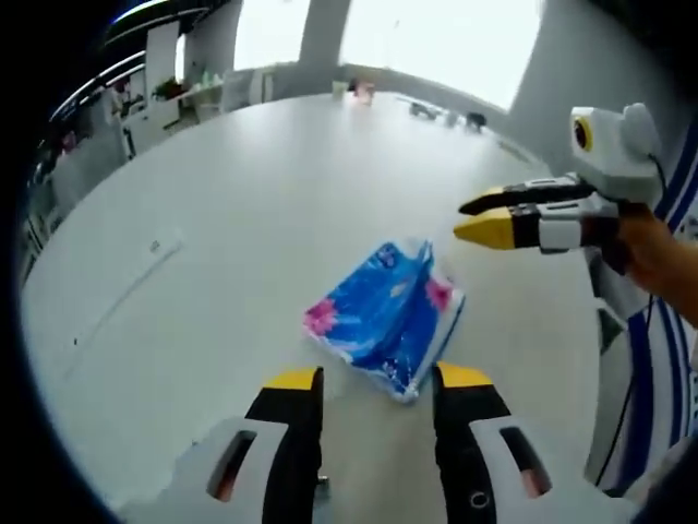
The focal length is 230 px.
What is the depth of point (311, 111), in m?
0.609
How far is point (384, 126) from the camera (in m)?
0.592
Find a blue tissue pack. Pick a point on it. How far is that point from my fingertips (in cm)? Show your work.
Where the fingertips would meet: at (366, 358), depth ≈ 12.4 cm
Blue tissue pack: at (388, 319), depth ≈ 18.0 cm
Ahead = object depth - fingertip depth = 18.0 - 12.4 = 5.6 cm
Right of the fingertips ≈ 1.7 cm
Down from the fingertips ≈ -1.1 cm
Distance = √(ahead² + right² + down²) = √(5.6² + 1.7² + (-1.1)²) = 6.0 cm
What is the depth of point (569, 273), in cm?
32.3
